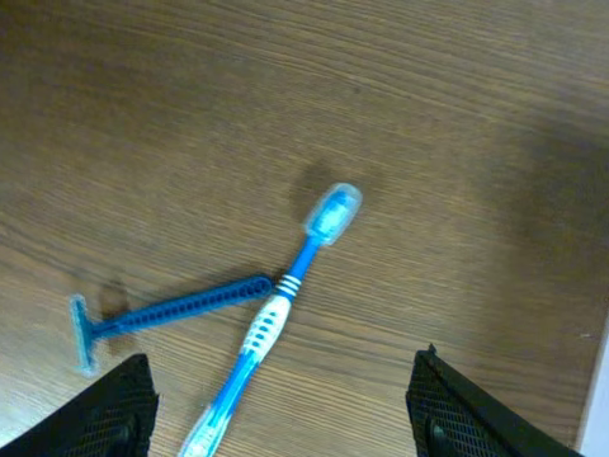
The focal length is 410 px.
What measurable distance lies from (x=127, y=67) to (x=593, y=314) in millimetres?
319

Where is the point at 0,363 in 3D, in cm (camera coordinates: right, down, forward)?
(-18.2, 8.1, 23.5)

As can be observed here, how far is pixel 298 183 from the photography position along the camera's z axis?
250 millimetres

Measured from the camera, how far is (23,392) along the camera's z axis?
0.762ft

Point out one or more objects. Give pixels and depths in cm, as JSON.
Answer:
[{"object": "blue razor", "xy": [176, 309], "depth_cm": 23.6}, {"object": "toothbrush", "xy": [282, 305], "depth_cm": 22.8}]

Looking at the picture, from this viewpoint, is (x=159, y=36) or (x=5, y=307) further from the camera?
(x=159, y=36)

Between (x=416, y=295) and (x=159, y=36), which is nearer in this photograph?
(x=416, y=295)

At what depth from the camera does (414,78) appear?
0.261 metres

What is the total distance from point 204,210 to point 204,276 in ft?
0.130

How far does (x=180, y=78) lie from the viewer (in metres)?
0.263

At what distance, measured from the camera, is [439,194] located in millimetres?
249

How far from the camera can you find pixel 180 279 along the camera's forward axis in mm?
241

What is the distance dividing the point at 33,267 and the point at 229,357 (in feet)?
0.437

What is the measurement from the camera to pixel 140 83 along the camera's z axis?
0.863ft

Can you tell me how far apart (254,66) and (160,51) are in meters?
0.064

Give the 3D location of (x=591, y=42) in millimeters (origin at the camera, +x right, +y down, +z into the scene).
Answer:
(179, -116, 263)

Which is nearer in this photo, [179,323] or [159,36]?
[179,323]

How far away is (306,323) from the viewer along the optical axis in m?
0.237
